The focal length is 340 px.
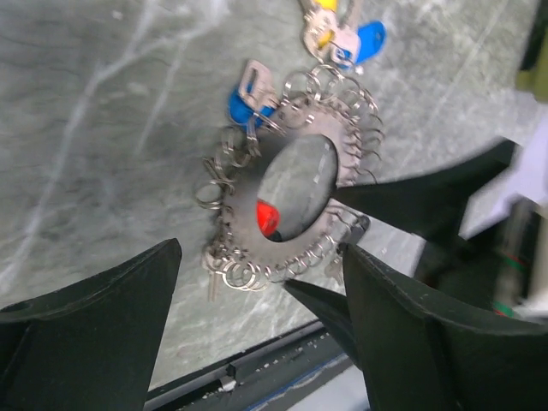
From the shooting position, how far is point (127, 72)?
0.144 meters

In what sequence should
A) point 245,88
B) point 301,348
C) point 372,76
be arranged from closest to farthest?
point 245,88 → point 372,76 → point 301,348

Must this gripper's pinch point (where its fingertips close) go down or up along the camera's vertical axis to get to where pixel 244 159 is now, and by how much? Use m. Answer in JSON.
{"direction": "up", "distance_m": 0.047}

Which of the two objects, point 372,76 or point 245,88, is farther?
point 372,76

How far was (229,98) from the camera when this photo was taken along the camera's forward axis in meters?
0.182

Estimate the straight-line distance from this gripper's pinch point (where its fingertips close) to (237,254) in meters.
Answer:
0.094

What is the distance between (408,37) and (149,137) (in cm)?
21.5

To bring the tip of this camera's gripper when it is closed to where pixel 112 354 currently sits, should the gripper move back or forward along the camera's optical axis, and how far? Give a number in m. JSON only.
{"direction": "back", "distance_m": 0.060}

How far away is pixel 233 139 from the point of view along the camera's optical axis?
19.6 centimetres

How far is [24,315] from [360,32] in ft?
0.768

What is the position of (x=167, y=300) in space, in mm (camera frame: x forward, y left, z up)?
(134, 42, -37)

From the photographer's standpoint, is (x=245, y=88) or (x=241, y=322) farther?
(x=241, y=322)

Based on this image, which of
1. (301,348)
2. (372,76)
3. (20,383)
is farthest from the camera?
(301,348)

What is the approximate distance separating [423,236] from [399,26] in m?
0.157

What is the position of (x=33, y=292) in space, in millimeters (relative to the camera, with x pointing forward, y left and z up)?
(161, 116, -41)

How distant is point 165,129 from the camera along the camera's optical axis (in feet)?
0.547

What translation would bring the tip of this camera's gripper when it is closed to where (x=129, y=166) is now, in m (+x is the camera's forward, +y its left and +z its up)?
(0.014, 0.064, 0.038)

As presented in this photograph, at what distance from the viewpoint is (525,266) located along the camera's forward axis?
5.94 inches

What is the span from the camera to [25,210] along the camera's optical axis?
14.3 cm

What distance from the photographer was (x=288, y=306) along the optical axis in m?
0.325

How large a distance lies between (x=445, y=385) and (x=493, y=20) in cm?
39.7

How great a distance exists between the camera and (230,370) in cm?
31.8

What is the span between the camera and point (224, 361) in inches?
11.80

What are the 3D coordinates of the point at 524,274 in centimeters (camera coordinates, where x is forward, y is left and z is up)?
(14.9, -11.3, -3.0)

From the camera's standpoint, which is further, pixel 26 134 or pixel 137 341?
pixel 26 134

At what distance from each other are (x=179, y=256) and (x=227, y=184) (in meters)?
0.069

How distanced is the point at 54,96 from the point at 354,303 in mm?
143
